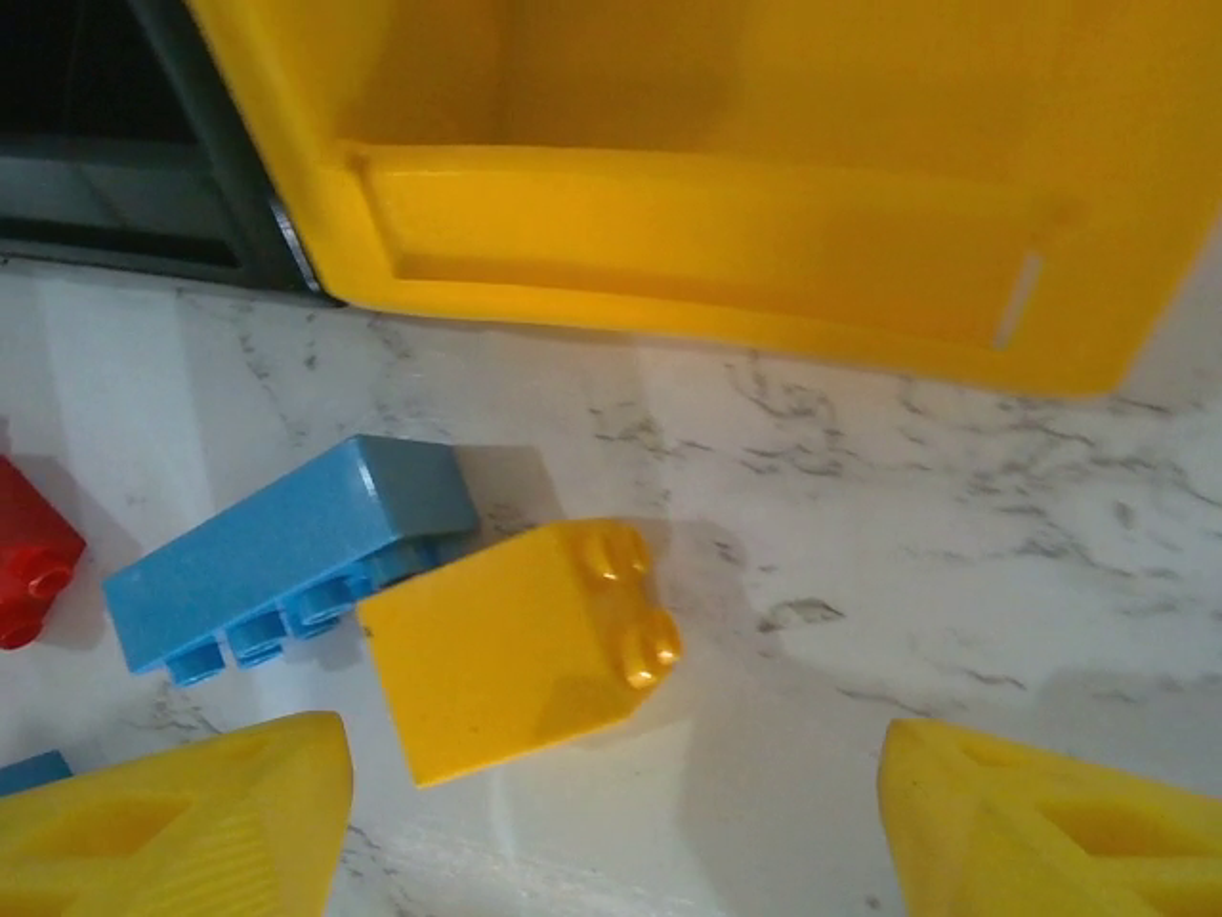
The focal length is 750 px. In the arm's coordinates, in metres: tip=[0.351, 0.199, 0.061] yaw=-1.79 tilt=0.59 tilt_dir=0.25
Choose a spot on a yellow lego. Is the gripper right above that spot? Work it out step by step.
Yellow lego: pixel (527, 644)
Where the gripper would land: (692, 681)
Error right in the picture: about -0.019 m
Error up in the picture: about 0.011 m
Picture right, in the arm's axes = (cos(yaw), sin(yaw)) = (cos(-1.79), sin(-1.79)) = (-0.217, -0.976)
Picture up, in the arm's axes = (-sin(yaw), cos(yaw)) = (0.976, -0.217)
Move = error right * picture right + error up * picture up = -0.019 * (-0.217, -0.976) + 0.011 * (0.976, -0.217) = (0.015, 0.016) m
New position = tip + move = (0.351, 0.199) + (0.015, 0.016) = (0.366, 0.215) m
Distance to move = sqrt(0.015^2 + 0.016^2) = 0.022 m
Lined up (within 0.02 m)? 0.022 >= 0.02, so no
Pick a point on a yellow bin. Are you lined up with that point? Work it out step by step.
Yellow bin: pixel (961, 190)
Where the gripper would land: (692, 681)
Error right in the picture: about 0.041 m
Error up in the picture: about 0.068 m
Picture right, in the arm's axes = (cos(yaw), sin(yaw)) = (cos(-1.79), sin(-1.79)) = (-0.217, -0.976)
Picture up, in the arm's axes = (-sin(yaw), cos(yaw)) = (0.976, -0.217)
Move = error right * picture right + error up * picture up = 0.041 * (-0.217, -0.976) + 0.068 * (0.976, -0.217) = (0.057, -0.055) m
New position = tip + move = (0.351, 0.199) + (0.057, -0.055) = (0.408, 0.144) m
Distance to move = sqrt(0.057^2 + (-0.055)^2) = 0.079 m
Lined up (within 0.02 m)? 0.079 >= 0.02, so no
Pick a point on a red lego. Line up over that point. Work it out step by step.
Red lego: pixel (41, 545)
Where the gripper would land: (692, 681)
Error right in the picture: about -0.151 m
Error up in the picture: about 0.024 m
Picture right, in the arm's axes = (cos(yaw), sin(yaw)) = (cos(-1.79), sin(-1.79)) = (-0.217, -0.976)
Picture up, in the arm's axes = (-sin(yaw), cos(yaw)) = (0.976, -0.217)
Move = error right * picture right + error up * picture up = -0.151 * (-0.217, -0.976) + 0.024 * (0.976, -0.217) = (0.056, 0.142) m
New position = tip + move = (0.351, 0.199) + (0.056, 0.142) = (0.407, 0.341) m
Distance to move = sqrt(0.056^2 + 0.142^2) = 0.153 m
Lined up to begin with (within 0.02 m)? 0.153 >= 0.02, so no
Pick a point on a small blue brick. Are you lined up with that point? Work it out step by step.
Small blue brick: pixel (371, 514)
Where the gripper would land: (692, 681)
Error right in the picture: about -0.048 m
Error up in the picture: about 0.030 m
Picture right, in the arm's axes = (cos(yaw), sin(yaw)) = (cos(-1.79), sin(-1.79)) = (-0.217, -0.976)
Picture up, in the arm's axes = (-sin(yaw), cos(yaw)) = (0.976, -0.217)
Move = error right * picture right + error up * picture up = -0.048 * (-0.217, -0.976) + 0.030 * (0.976, -0.217) = (0.040, 0.040) m
New position = tip + move = (0.351, 0.199) + (0.040, 0.040) = (0.391, 0.239) m
Distance to move = sqrt(0.040^2 + 0.040^2) = 0.057 m
Lined up (within 0.02 m)? 0.057 >= 0.02, so no
